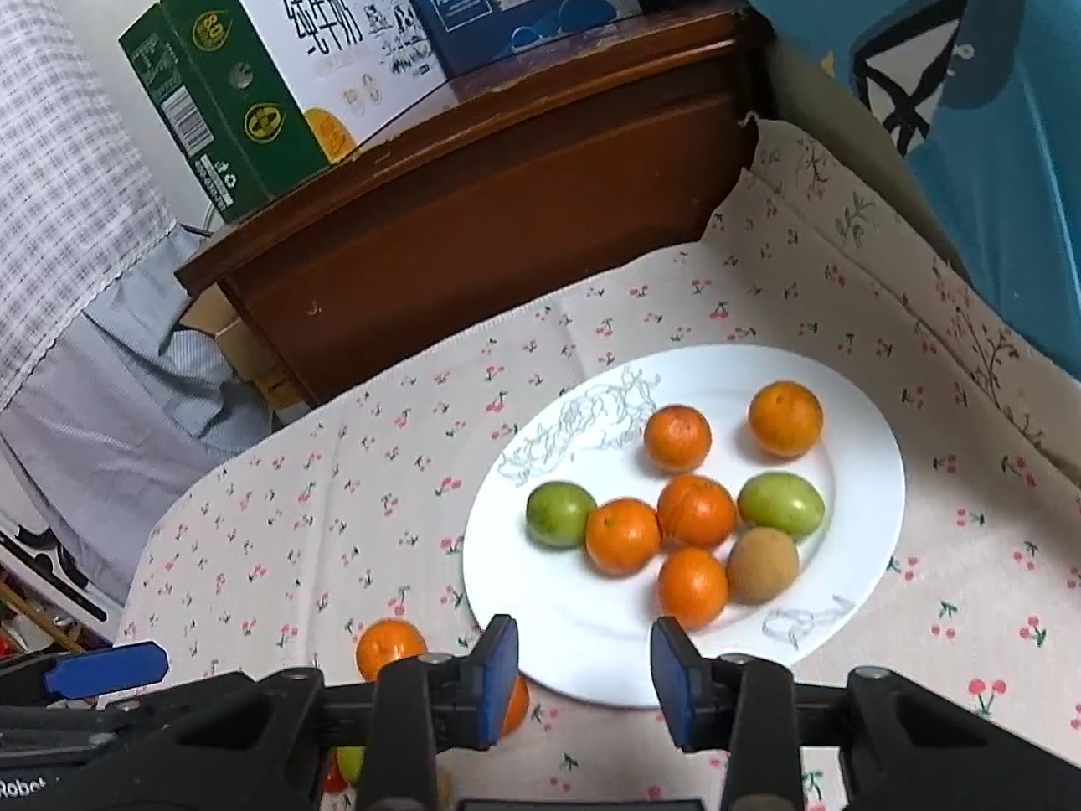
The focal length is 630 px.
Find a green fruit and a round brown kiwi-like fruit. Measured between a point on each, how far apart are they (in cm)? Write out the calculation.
Green fruit: pixel (779, 500), depth ≈ 23.1 cm
Round brown kiwi-like fruit: pixel (761, 565), depth ≈ 21.8 cm
Offset in the image plane ≈ 2.5 cm
Depth offset = 23.1 - 21.8 = 1.3 cm
Total distance = sqrt(offset in the image plane^2 + depth offset^2) = sqrt(2.5^2 + 1.3^2) = 2.8 cm
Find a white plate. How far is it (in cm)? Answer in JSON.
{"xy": [584, 625], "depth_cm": 25.2}
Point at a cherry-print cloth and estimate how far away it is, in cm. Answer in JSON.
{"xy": [1063, 584], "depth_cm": 18.0}
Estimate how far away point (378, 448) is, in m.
0.406
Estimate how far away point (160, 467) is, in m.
0.628
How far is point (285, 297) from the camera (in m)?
0.457
